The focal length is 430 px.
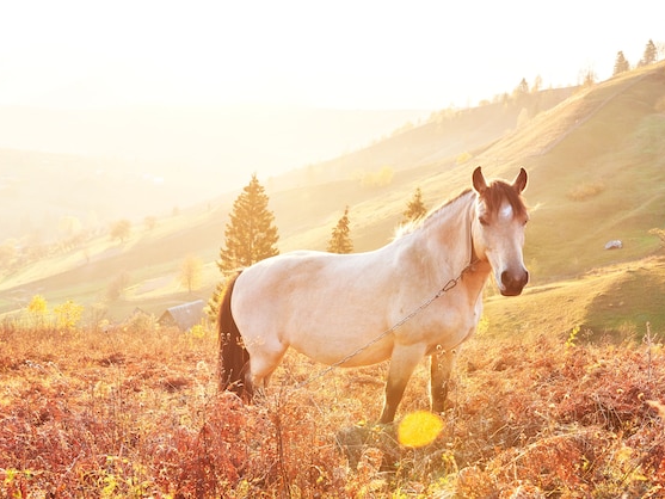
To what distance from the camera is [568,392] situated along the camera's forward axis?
485cm

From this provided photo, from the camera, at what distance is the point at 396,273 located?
5.51m

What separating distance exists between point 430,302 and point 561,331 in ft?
74.7

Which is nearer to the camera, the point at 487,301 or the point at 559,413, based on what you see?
the point at 559,413

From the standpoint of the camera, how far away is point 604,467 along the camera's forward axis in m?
3.32

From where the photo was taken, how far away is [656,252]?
4537 centimetres

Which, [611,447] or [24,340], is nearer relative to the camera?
[611,447]

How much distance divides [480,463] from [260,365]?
3273 mm

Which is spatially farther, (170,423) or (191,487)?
(170,423)

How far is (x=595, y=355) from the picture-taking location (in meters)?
7.14

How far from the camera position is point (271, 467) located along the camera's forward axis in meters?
3.27

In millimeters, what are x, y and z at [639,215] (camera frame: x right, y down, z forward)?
(40179, -4443, 57015)

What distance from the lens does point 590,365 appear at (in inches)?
233

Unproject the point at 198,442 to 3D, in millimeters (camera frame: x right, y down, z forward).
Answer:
(-1008, 1454, 3237)

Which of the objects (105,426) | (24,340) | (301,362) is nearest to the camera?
(105,426)

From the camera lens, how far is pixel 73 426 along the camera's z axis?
369cm

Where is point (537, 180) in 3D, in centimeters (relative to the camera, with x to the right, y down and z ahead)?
(3545, -1184, 7496)

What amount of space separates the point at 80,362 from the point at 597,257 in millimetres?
53325

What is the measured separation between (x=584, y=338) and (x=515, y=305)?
8696mm

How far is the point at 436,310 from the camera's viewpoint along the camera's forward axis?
17.0 feet

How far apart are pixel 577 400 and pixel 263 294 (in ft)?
13.5

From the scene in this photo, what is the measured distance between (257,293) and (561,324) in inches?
957

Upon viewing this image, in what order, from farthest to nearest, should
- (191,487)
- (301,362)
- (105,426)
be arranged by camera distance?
(301,362), (105,426), (191,487)
